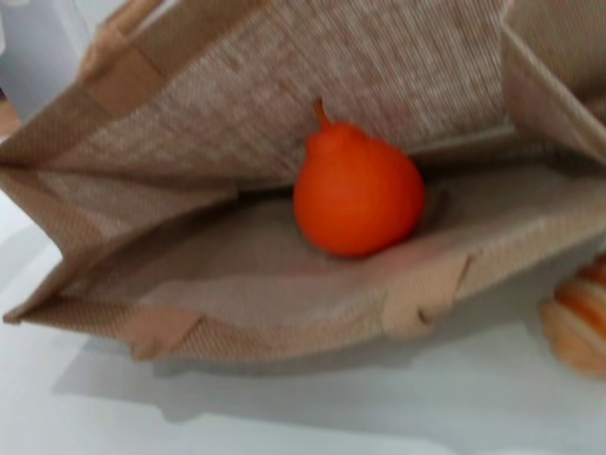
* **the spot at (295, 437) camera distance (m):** 0.282
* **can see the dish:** 0.
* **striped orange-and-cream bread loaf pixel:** (578, 323)
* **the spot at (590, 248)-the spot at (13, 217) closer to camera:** spot at (590, 248)
